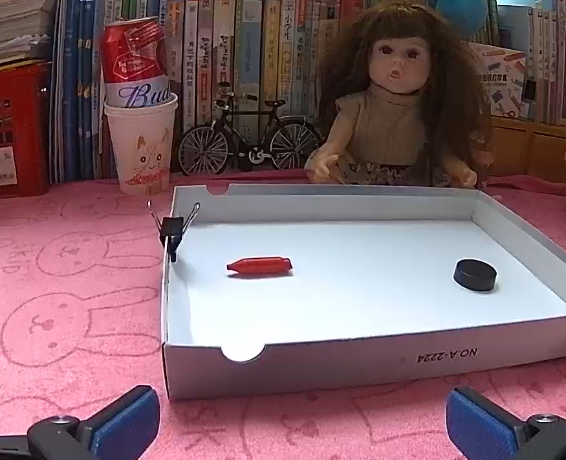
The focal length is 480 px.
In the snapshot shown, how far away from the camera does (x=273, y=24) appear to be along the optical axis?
0.553m

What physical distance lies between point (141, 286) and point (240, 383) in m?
0.132

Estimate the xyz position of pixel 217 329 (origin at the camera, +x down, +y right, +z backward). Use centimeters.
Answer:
(5.8, -3.9, -28.0)

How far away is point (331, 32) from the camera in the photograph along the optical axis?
1.814 feet

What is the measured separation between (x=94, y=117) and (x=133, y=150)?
0.085 metres

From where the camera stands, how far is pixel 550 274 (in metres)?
0.354

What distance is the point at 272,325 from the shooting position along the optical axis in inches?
11.39

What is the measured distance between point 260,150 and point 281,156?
0.026 m

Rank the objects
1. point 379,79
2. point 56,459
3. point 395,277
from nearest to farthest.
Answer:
1. point 56,459
2. point 395,277
3. point 379,79

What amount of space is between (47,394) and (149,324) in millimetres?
81

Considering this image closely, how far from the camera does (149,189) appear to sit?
0.497m

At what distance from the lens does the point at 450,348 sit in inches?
9.51

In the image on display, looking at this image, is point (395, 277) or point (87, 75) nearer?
point (395, 277)

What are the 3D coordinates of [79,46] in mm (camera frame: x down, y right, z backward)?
(-205, -223, -471)

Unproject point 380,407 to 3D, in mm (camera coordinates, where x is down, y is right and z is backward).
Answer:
(90, 49, -230)

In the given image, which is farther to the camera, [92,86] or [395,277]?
[92,86]

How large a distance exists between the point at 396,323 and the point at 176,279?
148 mm

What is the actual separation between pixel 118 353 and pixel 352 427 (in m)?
0.136

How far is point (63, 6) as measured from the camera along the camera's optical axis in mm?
447

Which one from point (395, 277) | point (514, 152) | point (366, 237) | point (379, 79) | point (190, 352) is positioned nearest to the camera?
point (190, 352)

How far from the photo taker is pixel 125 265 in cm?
35.2

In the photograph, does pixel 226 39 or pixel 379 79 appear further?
pixel 226 39

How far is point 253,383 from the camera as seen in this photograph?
0.752ft
